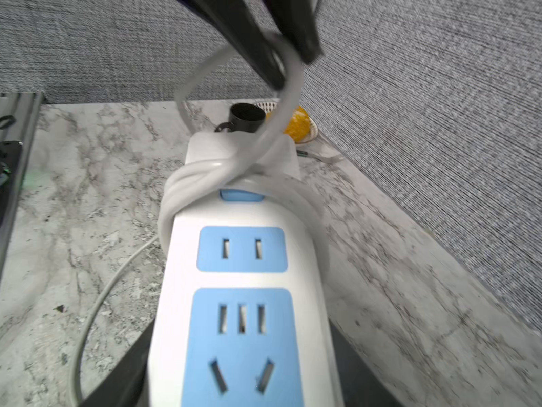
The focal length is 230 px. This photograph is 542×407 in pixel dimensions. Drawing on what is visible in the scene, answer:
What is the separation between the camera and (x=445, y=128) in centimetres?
48.8

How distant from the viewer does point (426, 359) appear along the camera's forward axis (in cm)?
35.6

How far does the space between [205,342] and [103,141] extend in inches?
22.05

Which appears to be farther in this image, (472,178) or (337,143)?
(337,143)

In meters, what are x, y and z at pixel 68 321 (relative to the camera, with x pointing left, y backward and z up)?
(0.243, -0.246, -0.132)

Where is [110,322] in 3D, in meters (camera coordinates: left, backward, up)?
(0.199, -0.259, -0.136)

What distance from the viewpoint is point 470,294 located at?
0.463 metres

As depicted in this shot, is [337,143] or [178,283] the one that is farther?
[337,143]

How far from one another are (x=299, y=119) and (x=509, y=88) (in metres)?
0.360

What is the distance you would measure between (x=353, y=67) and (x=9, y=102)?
0.870 m

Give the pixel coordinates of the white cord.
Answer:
(206,176)

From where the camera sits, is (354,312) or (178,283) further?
(354,312)

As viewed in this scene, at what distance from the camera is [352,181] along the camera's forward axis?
2.016 ft

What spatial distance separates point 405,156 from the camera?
0.551 metres

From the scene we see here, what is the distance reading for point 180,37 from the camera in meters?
0.613

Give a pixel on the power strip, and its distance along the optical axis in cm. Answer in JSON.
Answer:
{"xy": [242, 282], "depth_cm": 8.0}

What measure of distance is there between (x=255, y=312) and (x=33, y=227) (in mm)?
422

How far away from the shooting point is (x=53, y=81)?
0.516 meters

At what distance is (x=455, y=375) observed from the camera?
0.353 m
